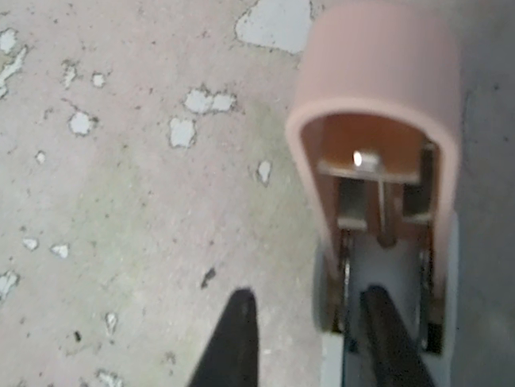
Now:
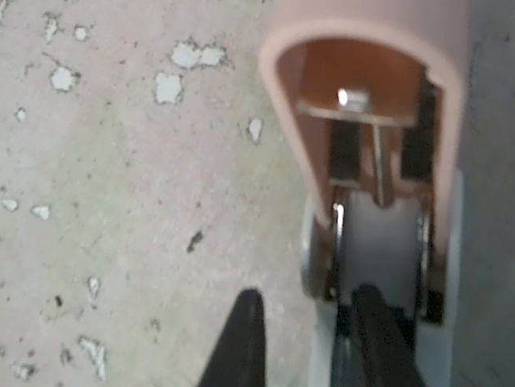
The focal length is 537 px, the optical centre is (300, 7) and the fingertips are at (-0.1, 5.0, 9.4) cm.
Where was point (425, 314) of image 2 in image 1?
[426, 345]
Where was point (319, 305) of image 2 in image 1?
[327, 338]
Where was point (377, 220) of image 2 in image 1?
[381, 258]
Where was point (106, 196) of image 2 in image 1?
[123, 235]
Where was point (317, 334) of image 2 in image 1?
[326, 365]
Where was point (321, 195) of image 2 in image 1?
[331, 239]
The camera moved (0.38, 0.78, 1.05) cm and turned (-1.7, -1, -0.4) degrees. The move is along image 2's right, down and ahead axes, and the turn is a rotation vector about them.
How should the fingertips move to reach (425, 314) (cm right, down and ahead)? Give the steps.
Match in image 1: (426, 345)
Lens distortion: small, but non-square pixels can throw off triangulation
Depth ≈ 9.4 cm
Right of the camera ≈ 2.2 cm
Down from the camera ≈ 5.0 cm
Offset = (right, down, depth) - fingertips = (2.2, 5.0, 9.4) - (-0.1, 5.0, 9.4) = (2.3, 0.0, 0.0) cm
Between the fingers? maybe
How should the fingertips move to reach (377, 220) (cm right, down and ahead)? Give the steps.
Match in image 1: (381, 258)
Lens distortion: small, but non-square pixels can throw off triangulation
Depth ≈ 9.5 cm
Right of the camera ≈ 1.4 cm
Down from the camera ≈ 3.5 cm
Offset = (right, down, depth) - fingertips = (1.4, 3.5, 9.5) - (-0.1, 5.0, 9.4) = (1.5, -1.5, 0.1) cm
Between the fingers? maybe
